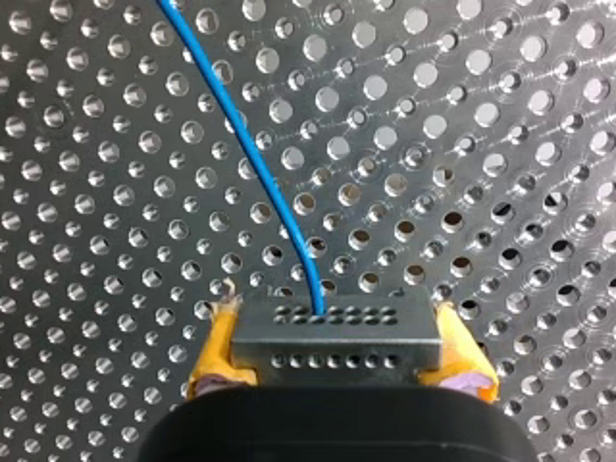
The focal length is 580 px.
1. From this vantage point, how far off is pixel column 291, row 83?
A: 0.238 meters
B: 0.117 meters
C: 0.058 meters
A
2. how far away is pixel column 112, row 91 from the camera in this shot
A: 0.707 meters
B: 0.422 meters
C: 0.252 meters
C
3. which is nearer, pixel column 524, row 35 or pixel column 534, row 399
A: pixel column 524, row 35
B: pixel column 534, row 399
A
